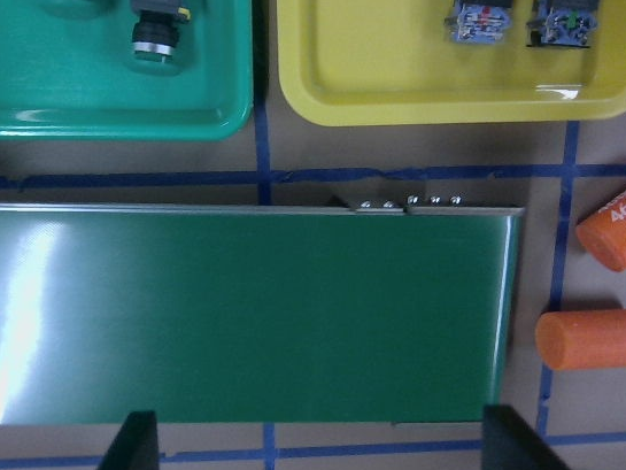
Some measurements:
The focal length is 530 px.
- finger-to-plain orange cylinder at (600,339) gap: 35.0 centimeters.
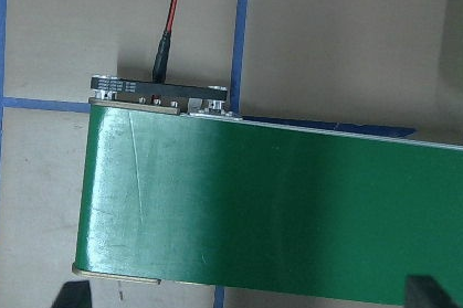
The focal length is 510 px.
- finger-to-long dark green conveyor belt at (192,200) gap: 29.5 centimeters.
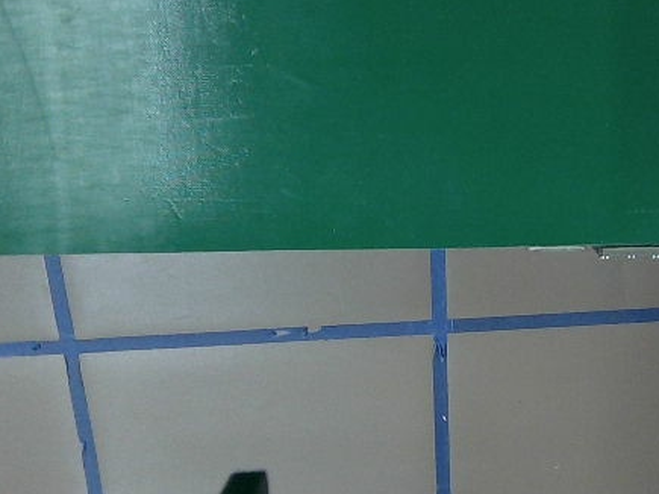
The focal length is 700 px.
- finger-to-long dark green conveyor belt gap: 23.9 centimeters.
